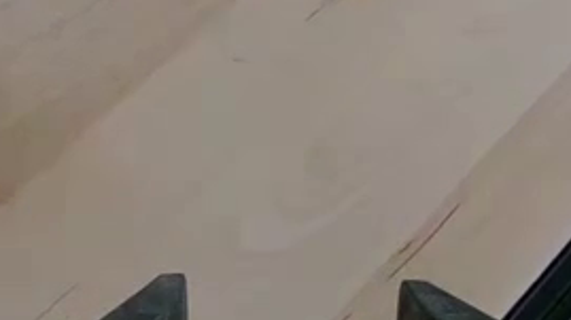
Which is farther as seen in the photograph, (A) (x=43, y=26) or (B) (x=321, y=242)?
(B) (x=321, y=242)

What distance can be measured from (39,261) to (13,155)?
2.5 cm

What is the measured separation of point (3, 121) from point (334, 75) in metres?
0.09

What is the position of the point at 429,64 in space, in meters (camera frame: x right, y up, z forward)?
(0.041, 0.027, 0.201)

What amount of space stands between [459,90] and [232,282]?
0.09 m

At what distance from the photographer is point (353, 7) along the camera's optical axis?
0.612ft

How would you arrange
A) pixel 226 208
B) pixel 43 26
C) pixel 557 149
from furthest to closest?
pixel 557 149, pixel 226 208, pixel 43 26

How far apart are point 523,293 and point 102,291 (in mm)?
143

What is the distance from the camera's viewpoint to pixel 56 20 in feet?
0.49

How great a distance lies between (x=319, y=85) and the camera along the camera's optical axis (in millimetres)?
185

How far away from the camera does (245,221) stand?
0.586 ft

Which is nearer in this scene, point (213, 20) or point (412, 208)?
point (213, 20)

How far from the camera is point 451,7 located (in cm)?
20.2

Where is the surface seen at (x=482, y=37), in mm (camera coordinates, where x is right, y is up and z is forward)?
(58, 36, 209)

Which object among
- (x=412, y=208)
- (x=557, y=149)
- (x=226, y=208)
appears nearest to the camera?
(x=226, y=208)

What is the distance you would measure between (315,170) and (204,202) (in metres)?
0.03

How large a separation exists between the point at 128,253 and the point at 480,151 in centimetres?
11.3

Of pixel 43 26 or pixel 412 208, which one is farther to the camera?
pixel 412 208

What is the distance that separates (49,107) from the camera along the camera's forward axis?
5.95 inches

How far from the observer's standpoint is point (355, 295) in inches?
7.83

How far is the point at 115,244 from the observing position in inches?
6.40

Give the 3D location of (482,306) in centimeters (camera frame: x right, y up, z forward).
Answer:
(6.3, -4.7, 22.4)

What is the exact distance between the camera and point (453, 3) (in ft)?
0.67
